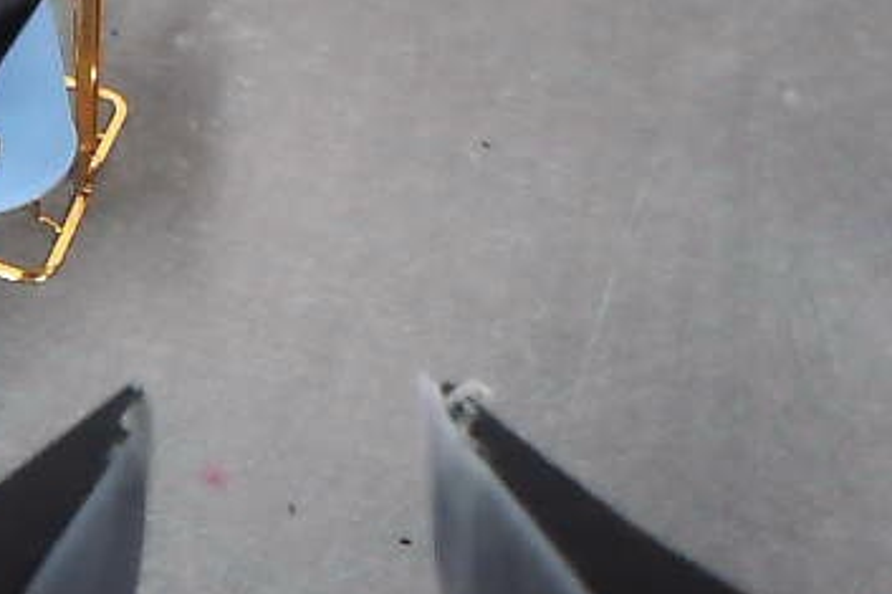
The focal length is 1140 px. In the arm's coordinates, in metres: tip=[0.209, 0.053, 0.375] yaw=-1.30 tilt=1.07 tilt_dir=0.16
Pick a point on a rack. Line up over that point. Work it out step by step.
Rack: at (24, 269)
Where the gripper would land: below the image
Error right in the image ≈ -0.065 m
Error up in the image ≈ 0.254 m
Image right, in the arm's axes = (cos(yaw), sin(yaw)) = (cos(-1.30), sin(-1.30)) = (0.267, -0.964)
Image up, in the arm's axes = (-sin(yaw), cos(yaw)) = (0.964, 0.267)
Move = error right × image right + error up × image up = -0.065 × (0.267, -0.964) + 0.254 × (0.964, 0.267) = (0.228, 0.130) m
Goal = tip + move = (0.209, 0.053) + (0.228, 0.130) = (0.437, 0.183) m
Distance to move = √(0.228² + 0.130²) = 0.262 m
Lined up before moving (within 0.02 m)? 0.262 ≥ 0.02, so no
